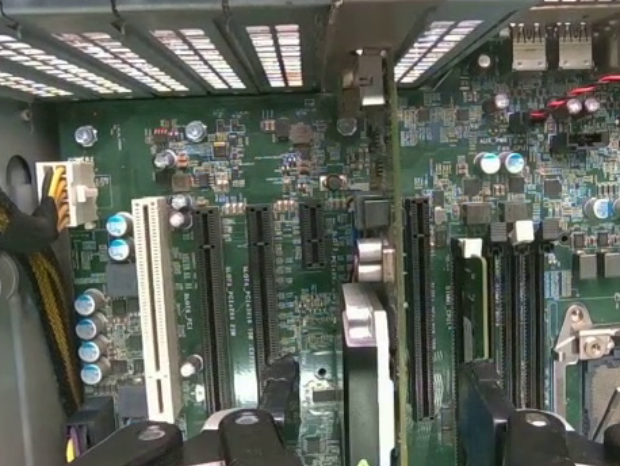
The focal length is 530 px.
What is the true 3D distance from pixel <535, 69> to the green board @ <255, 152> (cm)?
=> 11.2 cm
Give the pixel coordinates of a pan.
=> I don't see a pan.
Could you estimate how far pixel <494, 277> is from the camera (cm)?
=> 21.4 cm
